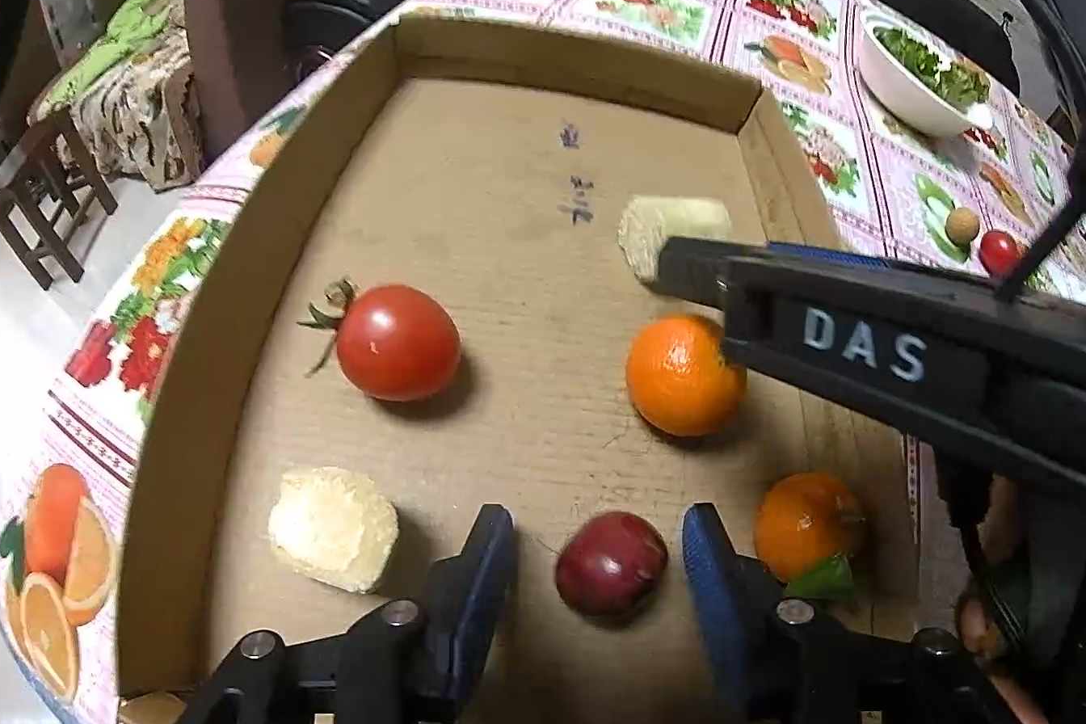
Planning a pinch grasp on the dark red plum at (612, 564): how wide is it?
A: 1.4 in
B: 1.0 in
B

Measure how far the red tomato at (397, 342) and the shallow cardboard tray at (493, 61) are from each other.
A: 4.9 in
B: 7.3 in
B

What depth does the camera see the red tomato at (397, 342) at?
A: 16.0 in
B: 8.7 in
C: 4.7 in
C

Now determine: the shallow cardboard tray at (493, 61) or the dark red plum at (612, 564), which is farther from the camera?
A: the shallow cardboard tray
B: the dark red plum
A

